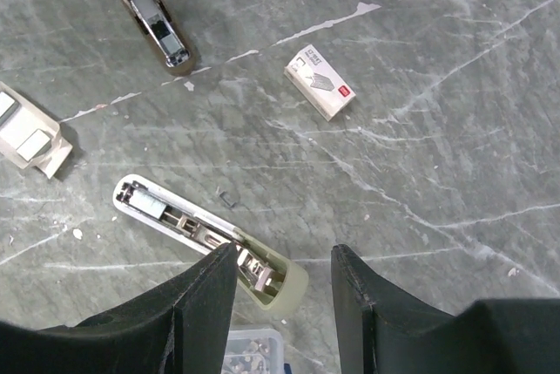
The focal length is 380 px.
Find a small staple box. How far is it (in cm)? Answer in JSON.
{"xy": [311, 72], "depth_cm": 29.3}
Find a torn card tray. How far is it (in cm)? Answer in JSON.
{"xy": [0, 115], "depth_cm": 27.5}
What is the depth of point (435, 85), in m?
0.328
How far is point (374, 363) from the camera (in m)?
0.066
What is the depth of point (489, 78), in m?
0.335
